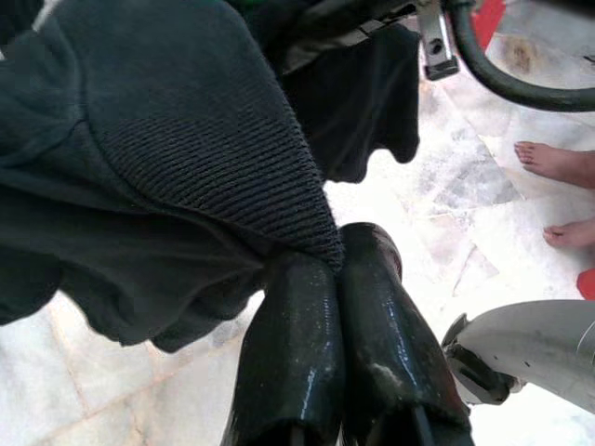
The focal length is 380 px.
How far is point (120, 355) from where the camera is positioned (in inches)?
30.22

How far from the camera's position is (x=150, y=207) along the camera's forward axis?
9.2 centimetres

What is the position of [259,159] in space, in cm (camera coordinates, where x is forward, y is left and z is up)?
(7.7, 0.8, 1.4)

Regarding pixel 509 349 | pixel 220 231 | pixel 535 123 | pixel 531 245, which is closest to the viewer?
pixel 220 231

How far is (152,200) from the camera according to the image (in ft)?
0.290

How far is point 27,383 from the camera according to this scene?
0.733m

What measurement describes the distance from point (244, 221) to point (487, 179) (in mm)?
1072

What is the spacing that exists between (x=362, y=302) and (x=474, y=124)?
1.171 meters

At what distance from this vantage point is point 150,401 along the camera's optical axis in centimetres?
74.3

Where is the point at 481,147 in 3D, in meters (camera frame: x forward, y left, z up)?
(1.051, -0.512, 0.221)

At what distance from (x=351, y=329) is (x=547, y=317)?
33.6 centimetres

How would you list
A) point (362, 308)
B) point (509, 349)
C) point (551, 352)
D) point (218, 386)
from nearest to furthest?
1. point (362, 308)
2. point (551, 352)
3. point (509, 349)
4. point (218, 386)

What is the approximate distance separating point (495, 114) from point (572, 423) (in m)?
0.808

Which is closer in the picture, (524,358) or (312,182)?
(312,182)

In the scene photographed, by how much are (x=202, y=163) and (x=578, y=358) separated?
33.1 centimetres

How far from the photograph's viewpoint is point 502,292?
867 millimetres

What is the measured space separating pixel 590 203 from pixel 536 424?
0.610 m

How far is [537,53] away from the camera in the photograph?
1215 mm

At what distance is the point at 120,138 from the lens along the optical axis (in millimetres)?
90

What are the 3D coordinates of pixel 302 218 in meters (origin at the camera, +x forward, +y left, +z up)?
(0.074, 0.000, 0.001)

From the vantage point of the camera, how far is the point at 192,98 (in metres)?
0.090

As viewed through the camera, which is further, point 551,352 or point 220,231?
point 551,352

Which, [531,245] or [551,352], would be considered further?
[531,245]
